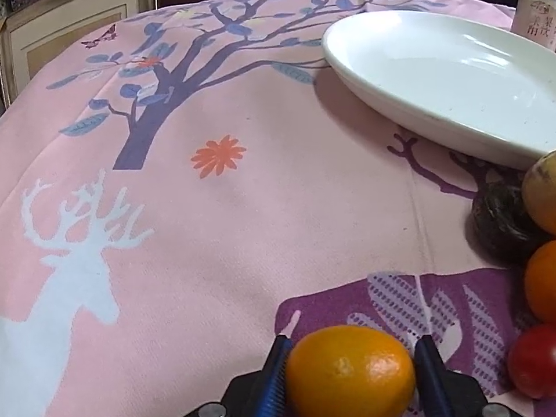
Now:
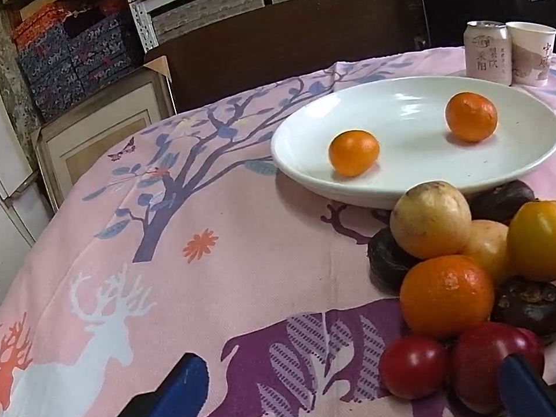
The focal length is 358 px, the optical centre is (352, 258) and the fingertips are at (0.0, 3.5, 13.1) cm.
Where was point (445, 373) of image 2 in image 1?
out of view
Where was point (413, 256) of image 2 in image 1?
[542, 230]
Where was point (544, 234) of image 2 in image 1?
out of view
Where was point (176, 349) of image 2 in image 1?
[190, 307]
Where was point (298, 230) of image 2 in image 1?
[361, 158]
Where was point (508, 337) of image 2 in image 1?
out of view
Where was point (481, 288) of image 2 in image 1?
out of view
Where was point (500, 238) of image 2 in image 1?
out of view
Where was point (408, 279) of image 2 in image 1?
[547, 257]
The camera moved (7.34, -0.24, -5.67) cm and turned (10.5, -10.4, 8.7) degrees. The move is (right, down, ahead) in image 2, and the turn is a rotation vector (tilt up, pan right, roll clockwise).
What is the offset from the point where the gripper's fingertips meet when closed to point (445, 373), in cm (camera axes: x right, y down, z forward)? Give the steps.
Same point in image 1: out of view, so can't triangulate
Depth by eye ≈ 14.3 cm
Right of the camera ≈ 3.9 cm
Down from the camera ≈ 4.9 cm
Offset = (right, down, depth) - fingertips = (3.9, 4.9, 14.3) - (0.0, 3.5, 13.1) = (3.9, 1.4, 1.2) cm
Is that point where the fingertips would close? maybe
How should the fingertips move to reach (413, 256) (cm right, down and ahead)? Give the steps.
Same point in image 1: (542, 230)
Lens distortion: large, but it has little effect on this depth
Without the rotation = (542, 230) rotated by (-10.5, 10.4, -8.7) degrees = (631, 259)
Parallax in x = 631 - 413 = 218 px
Pixels from centre = 631 - 352 = 279 px
Depth = (focal length × move right - pixels from centre × move ahead) / parallax = (358 × 7.34 - 279 × (-5.67)) / 218 = (2627.72 - (-1581.93)) / 218 = 4209.65 / 218 = 19.3 cm
Right of the camera = (x - centre x) × depth / focal length = (413 - 352) × 19.3 / 358 = 3.3 cm
Down from the camera = (y - centre y) × depth / focal length = (256 - 258) × 19.3 / 358 = -0.1 cm
Offset = (right, down, depth) - fingertips = (3.3, -0.1, 19.3) - (0.0, 3.5, 13.1) = (3.3, -3.6, 6.2) cm
Is that point where the fingertips would close? no
